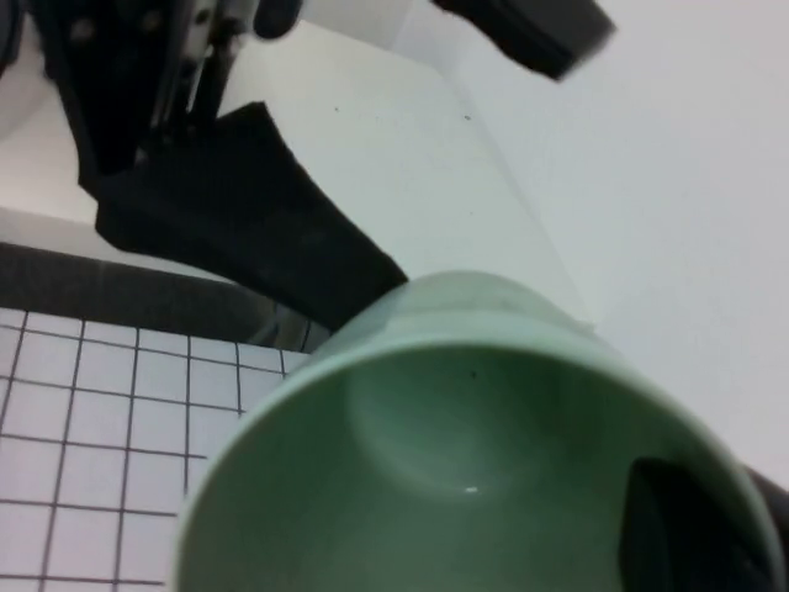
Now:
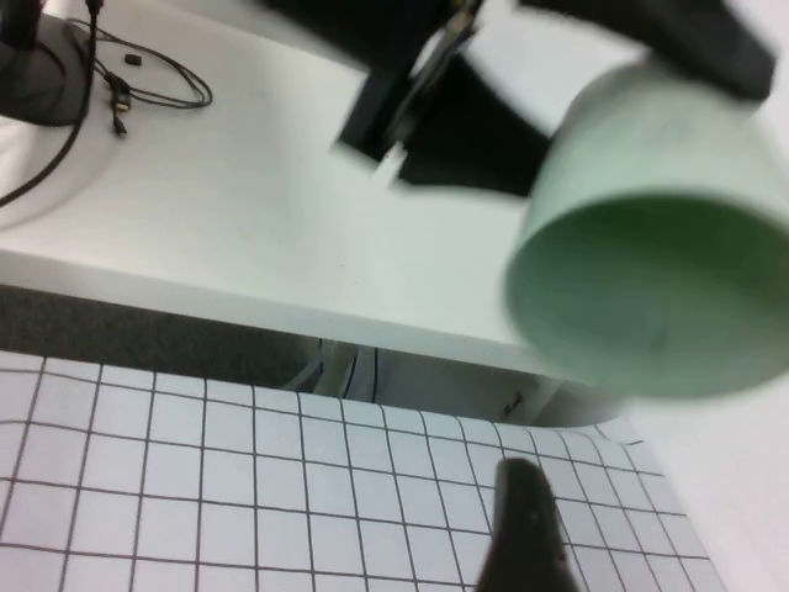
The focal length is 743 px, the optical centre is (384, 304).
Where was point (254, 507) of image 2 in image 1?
[187, 456]
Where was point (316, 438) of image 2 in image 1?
[254, 389]
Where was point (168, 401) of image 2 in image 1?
[99, 350]
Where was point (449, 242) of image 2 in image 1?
[397, 198]
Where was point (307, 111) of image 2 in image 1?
[254, 62]
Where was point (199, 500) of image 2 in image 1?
[129, 448]
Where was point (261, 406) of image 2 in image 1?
[198, 357]
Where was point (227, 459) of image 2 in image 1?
[160, 409]
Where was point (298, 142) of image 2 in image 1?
[244, 92]
